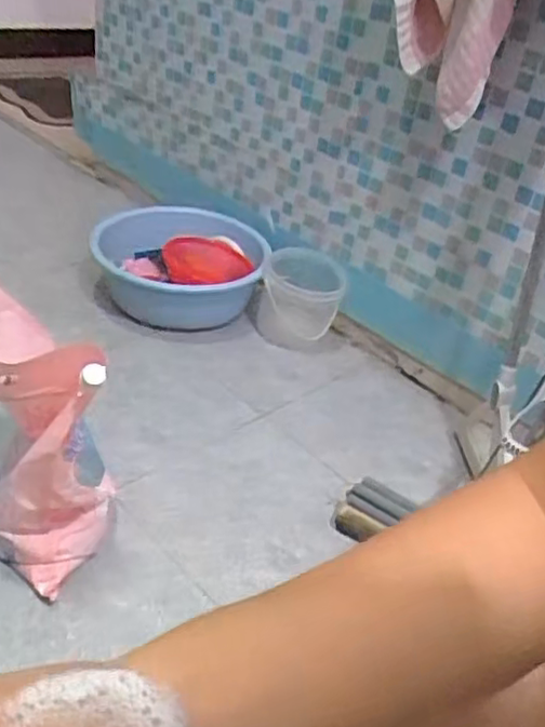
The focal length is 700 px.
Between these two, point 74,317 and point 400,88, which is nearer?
point 400,88

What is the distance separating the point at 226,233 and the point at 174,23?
18.49 inches

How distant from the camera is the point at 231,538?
3.203 feet

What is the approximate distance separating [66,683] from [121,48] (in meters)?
1.871

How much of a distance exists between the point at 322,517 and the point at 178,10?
1.104 meters

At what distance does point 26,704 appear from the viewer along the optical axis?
213 mm

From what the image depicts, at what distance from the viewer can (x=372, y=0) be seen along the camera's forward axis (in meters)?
1.150

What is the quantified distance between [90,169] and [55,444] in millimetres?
1453

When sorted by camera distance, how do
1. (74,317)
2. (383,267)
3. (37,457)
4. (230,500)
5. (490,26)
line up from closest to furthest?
(37,457) → (490,26) → (230,500) → (383,267) → (74,317)

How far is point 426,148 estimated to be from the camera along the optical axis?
3.768 ft

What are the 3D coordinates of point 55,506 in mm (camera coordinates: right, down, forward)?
(-246, 163, 805)

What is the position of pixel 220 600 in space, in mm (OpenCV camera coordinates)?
(-68, 308, 907)

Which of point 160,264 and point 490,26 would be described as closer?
point 490,26

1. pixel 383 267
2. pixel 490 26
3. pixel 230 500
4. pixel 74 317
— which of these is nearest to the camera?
pixel 490 26

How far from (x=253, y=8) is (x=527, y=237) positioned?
67.4cm

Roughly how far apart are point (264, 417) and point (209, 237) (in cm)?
47.6

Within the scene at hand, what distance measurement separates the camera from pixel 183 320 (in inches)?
53.43

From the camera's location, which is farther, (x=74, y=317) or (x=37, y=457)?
(x=74, y=317)

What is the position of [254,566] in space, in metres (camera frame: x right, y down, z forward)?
(-0.024, 0.277, 0.949)

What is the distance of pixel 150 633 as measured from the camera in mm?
861

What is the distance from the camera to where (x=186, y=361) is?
4.343ft

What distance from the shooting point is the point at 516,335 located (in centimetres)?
108.5

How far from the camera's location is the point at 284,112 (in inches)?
54.00
